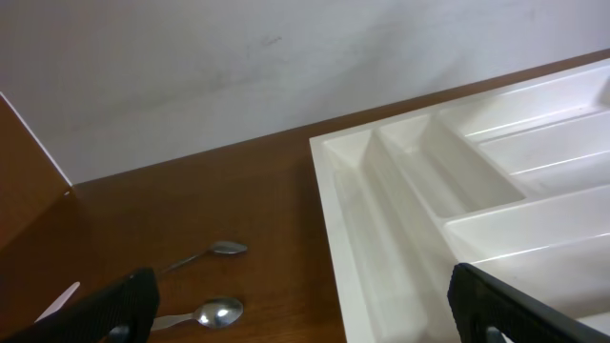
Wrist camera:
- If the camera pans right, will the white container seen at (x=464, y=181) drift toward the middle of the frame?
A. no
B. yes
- B
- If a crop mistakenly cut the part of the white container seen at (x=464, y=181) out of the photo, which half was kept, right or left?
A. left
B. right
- A
